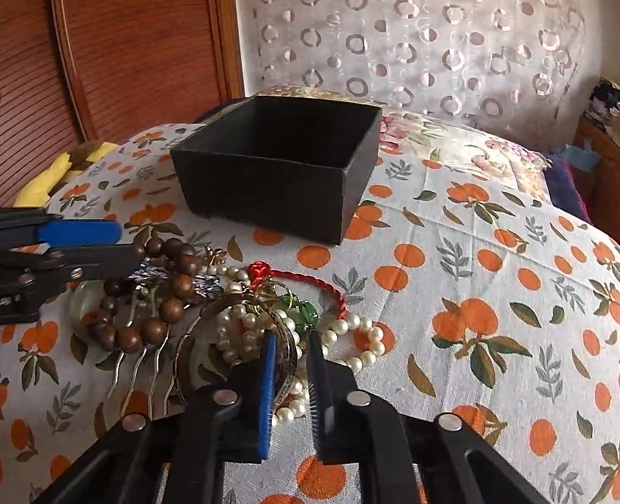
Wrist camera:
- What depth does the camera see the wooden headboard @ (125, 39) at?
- That's 63.3 cm.
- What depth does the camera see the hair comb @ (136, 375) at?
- That's 12.8 cm.
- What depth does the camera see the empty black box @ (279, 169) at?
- That's 16.5 cm.
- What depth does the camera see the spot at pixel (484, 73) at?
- That's 139.0 cm.
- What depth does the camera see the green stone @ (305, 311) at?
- That's 14.7 cm.
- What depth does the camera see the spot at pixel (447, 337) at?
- That's 14.4 cm.
